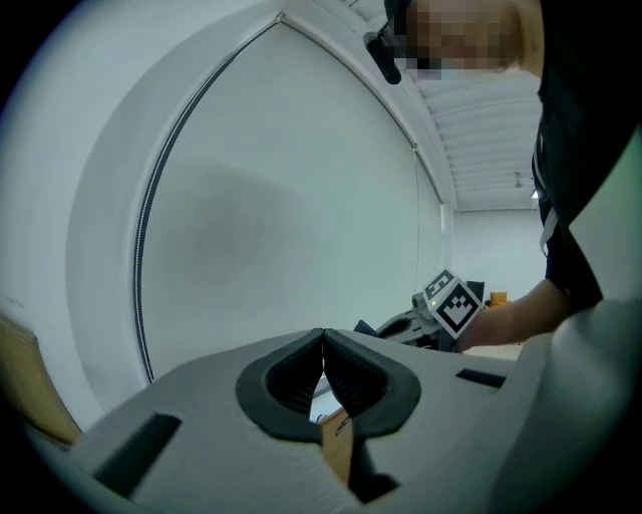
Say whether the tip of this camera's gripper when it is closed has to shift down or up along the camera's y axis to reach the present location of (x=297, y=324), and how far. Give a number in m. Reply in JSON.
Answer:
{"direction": "down", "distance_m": 0.189}

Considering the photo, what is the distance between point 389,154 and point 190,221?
135.8 cm

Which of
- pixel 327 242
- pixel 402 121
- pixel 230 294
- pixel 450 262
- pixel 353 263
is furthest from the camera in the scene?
pixel 450 262

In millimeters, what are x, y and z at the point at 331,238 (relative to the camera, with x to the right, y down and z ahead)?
(43, -62, 596)

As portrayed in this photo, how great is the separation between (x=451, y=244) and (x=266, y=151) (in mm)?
3576

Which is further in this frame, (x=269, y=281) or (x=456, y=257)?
(x=456, y=257)

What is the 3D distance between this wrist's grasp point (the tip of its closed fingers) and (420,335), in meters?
0.17

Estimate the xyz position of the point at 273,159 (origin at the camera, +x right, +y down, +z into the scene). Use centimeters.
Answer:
(-15.6, -31.5, 44.2)

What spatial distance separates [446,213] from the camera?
2.70 meters

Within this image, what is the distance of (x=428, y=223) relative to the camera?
5.467 ft

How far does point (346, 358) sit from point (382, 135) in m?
1.46

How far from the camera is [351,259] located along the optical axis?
668 millimetres

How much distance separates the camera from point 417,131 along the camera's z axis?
1.43 m

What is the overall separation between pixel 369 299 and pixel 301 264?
0.46 metres

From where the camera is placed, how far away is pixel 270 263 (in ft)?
1.44

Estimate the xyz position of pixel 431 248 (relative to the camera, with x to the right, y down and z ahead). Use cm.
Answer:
(146.1, -7.2, 173.0)

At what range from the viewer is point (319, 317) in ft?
1.80

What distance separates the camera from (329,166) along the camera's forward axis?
0.60 meters

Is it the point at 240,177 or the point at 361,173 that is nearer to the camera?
the point at 240,177

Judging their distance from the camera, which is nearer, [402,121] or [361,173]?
[361,173]

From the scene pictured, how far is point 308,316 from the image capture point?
51.6cm

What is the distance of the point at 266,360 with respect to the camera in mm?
63

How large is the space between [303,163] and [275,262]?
0.38 m

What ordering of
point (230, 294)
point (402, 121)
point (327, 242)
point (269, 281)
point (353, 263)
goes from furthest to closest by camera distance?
1. point (402, 121)
2. point (353, 263)
3. point (327, 242)
4. point (269, 281)
5. point (230, 294)

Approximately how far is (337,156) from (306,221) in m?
0.39

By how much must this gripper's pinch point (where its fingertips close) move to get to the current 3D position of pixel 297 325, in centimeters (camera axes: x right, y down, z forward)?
(-8.7, 19.3, 37.6)

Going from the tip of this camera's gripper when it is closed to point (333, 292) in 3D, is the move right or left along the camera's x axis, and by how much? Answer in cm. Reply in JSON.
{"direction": "right", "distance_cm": 4.4}
